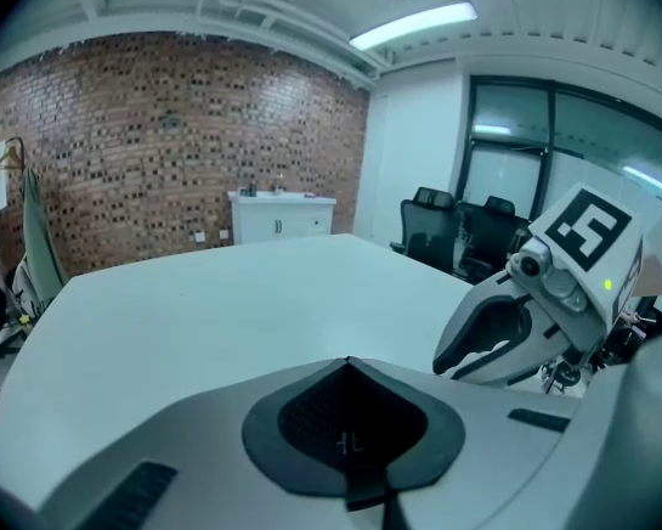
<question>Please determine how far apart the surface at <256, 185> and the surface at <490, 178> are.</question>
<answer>260 cm</answer>
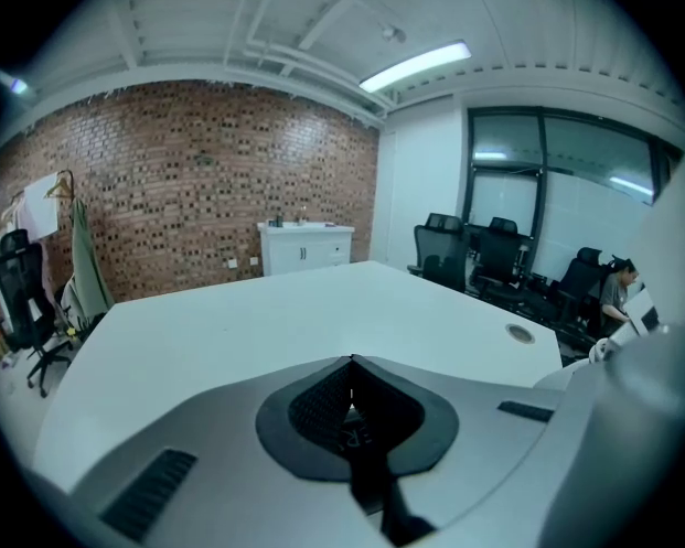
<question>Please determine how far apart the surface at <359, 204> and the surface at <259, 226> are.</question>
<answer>152 cm</answer>
